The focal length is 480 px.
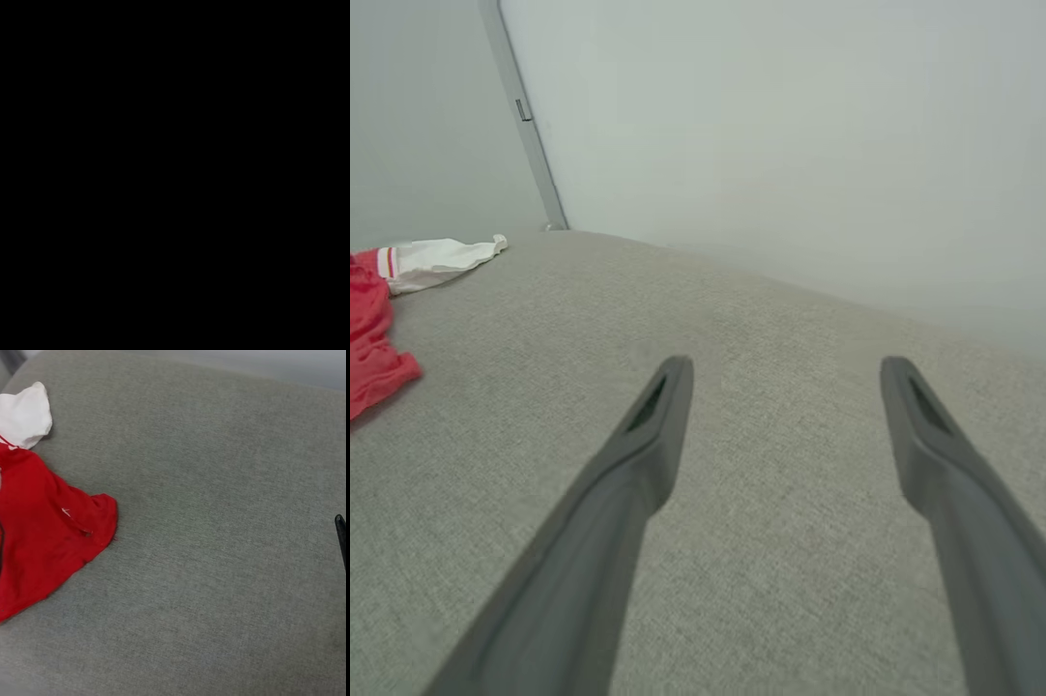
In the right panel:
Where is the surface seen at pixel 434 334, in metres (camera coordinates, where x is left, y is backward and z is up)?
(0.205, -0.406, 0.011)

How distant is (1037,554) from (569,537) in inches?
2.51

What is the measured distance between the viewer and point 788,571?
0.624ft

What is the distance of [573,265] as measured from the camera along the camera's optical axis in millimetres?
508

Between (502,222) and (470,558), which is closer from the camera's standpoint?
(470,558)

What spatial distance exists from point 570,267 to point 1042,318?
1.553ft

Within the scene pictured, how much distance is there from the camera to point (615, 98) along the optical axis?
28.07 inches

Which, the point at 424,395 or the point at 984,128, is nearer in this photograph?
the point at 424,395

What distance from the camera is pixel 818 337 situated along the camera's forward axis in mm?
335

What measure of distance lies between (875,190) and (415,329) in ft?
1.472

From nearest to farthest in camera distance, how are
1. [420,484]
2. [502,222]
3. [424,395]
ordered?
[420,484], [424,395], [502,222]

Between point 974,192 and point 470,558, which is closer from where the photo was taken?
point 470,558

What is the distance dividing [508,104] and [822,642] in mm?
958

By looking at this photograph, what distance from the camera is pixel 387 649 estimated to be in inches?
7.86

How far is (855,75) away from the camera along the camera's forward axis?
0.444 meters

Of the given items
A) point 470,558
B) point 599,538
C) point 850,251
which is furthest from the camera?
point 850,251

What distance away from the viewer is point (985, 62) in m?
0.358

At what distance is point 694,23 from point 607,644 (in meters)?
0.645

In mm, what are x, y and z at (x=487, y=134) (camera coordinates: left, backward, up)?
(357, -863, 366)

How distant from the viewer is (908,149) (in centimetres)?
43.8

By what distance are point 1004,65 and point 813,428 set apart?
35.4cm

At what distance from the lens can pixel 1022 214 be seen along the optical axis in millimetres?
388

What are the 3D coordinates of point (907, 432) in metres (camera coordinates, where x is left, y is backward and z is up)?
(-0.037, -0.080, -0.015)
